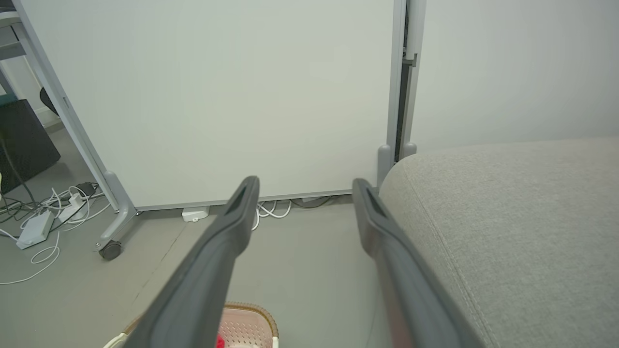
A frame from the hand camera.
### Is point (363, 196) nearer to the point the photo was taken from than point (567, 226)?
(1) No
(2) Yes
2

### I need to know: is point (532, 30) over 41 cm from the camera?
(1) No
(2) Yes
2

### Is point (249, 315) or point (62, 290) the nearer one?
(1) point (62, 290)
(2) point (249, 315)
2

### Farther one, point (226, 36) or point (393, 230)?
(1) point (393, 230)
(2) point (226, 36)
2

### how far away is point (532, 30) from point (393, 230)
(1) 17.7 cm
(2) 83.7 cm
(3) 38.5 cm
2

